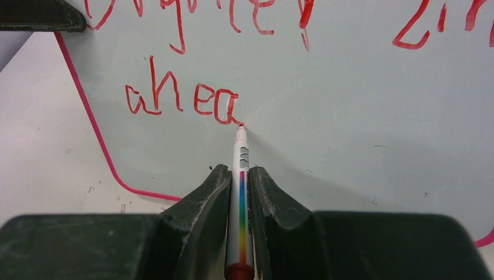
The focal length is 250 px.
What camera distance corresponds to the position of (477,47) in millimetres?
129

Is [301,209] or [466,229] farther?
[466,229]

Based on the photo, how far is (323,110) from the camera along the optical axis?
0.555 ft

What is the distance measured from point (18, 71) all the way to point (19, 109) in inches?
3.87

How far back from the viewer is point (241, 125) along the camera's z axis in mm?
193

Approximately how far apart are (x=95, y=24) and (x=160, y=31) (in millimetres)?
58

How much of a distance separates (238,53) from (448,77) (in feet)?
0.408

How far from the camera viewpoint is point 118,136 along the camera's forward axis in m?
0.246

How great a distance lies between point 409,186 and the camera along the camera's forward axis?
17.3 centimetres

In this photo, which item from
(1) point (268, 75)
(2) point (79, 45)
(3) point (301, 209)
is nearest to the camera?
(3) point (301, 209)

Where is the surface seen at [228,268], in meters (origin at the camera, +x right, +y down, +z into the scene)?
(-0.006, 0.044, 0.087)

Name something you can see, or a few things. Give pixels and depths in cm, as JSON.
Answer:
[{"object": "white marker", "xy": [240, 193], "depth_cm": 11.7}]

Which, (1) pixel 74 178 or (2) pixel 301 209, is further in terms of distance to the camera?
(1) pixel 74 178

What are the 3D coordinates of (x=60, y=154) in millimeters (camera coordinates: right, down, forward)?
(-266, 21, 361)

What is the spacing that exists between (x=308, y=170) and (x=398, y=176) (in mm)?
60

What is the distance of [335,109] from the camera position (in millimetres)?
166

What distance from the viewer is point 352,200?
0.628 ft

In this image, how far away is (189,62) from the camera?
185 mm
